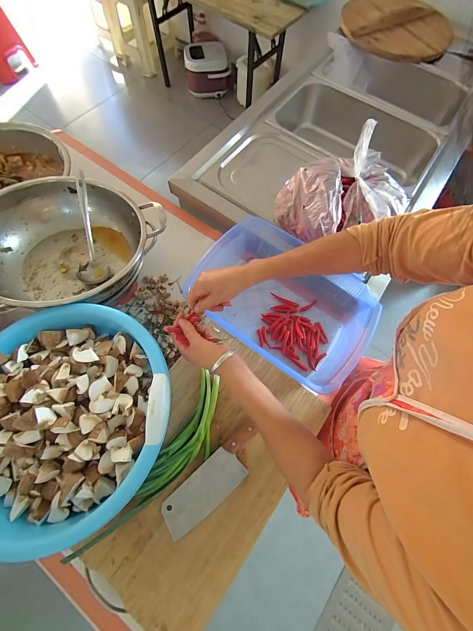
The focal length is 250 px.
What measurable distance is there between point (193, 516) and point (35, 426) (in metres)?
0.315

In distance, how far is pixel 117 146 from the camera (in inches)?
65.52

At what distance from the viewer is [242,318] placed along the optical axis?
0.629 m

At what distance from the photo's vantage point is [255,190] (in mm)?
724

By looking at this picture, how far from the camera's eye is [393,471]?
0.674ft

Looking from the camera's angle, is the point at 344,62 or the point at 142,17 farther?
the point at 142,17

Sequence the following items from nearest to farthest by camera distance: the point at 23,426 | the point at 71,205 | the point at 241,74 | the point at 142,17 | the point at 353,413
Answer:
1. the point at 23,426
2. the point at 353,413
3. the point at 71,205
4. the point at 142,17
5. the point at 241,74

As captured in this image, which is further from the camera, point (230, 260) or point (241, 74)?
point (241, 74)

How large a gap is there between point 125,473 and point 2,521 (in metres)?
0.179

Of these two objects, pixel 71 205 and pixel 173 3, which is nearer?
pixel 71 205

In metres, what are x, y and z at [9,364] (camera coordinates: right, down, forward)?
(-0.382, 0.082, 0.424)

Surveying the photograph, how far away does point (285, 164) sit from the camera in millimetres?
773

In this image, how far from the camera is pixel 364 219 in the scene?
0.557m

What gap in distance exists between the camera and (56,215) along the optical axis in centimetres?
57.9

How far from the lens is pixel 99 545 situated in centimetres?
44.4

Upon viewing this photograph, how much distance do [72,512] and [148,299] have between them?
0.421m

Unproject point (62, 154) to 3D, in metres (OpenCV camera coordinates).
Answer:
(-0.444, -0.411, 0.643)

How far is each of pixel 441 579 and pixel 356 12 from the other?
1.538 meters

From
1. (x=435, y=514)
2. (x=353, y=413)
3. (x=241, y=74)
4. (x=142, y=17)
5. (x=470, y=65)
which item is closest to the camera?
(x=435, y=514)

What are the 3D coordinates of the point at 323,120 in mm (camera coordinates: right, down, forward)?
(325, -730, 943)

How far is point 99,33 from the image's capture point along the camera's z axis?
1707mm

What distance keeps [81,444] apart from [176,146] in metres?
1.967

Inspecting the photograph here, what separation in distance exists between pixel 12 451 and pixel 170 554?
1.044 ft
